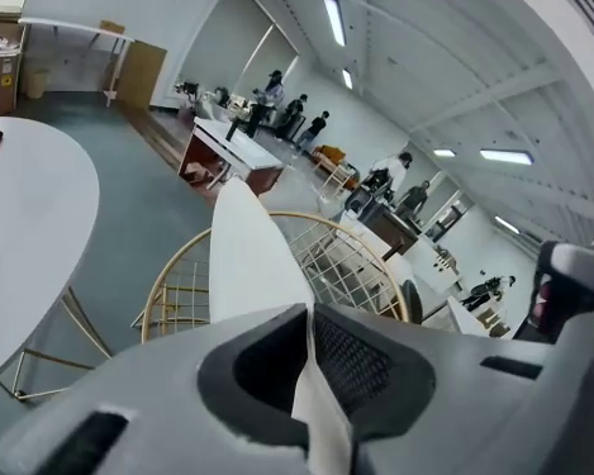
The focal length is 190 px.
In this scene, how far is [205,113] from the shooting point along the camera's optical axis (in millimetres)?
2564

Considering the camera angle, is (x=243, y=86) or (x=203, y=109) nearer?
(x=203, y=109)

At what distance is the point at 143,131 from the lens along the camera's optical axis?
1.544 meters

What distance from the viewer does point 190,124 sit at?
273.0 cm

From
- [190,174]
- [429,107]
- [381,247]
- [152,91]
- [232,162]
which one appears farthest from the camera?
[429,107]

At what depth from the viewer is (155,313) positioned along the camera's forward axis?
688mm

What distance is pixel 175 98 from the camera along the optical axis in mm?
2472

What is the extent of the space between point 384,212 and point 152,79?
159.96 inches

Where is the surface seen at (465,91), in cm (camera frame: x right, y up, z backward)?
(231.9, 192.6, -160.6)

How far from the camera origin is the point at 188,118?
2696 mm

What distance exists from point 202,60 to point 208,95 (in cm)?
78.4

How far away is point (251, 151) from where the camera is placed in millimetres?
1259

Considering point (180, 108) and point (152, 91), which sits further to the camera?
point (180, 108)

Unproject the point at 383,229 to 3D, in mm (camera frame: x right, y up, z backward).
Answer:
(1384, 100, -2918)

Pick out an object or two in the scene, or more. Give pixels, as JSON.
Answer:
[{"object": "cushion", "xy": [247, 257]}, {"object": "chair", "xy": [340, 262]}]

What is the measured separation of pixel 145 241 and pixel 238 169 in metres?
0.691

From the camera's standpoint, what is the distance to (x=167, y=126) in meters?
2.234

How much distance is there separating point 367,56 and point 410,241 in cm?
359.4
